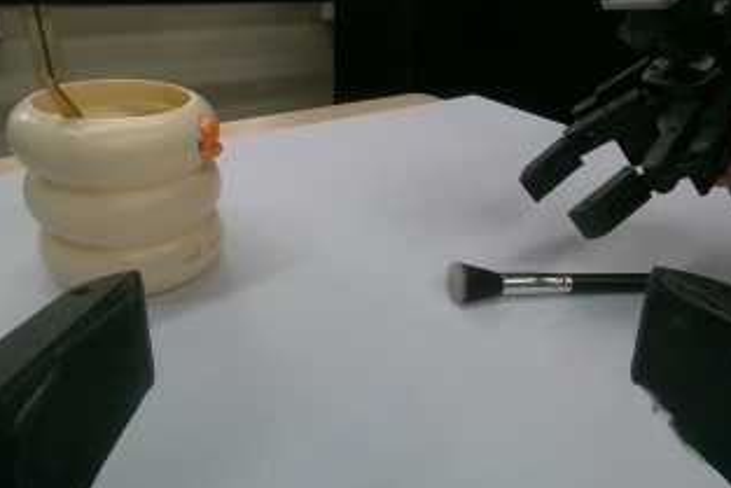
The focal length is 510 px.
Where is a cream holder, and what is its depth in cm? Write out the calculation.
Position in the image: (122, 178)
Opposite edges: (25, 192), (218, 181)
Apparent size = √((218 − 25)² + (192 − 181)²) = 193 px
Actual size ≈ 9.6 cm
Depth = focal length × actual size / apparent size = 510 × 9.6 / 193 = 25.4 cm
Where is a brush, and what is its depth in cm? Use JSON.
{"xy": [477, 283], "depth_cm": 29.4}
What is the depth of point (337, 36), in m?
1.441
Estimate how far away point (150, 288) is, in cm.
27.4
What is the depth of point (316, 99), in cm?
201.5
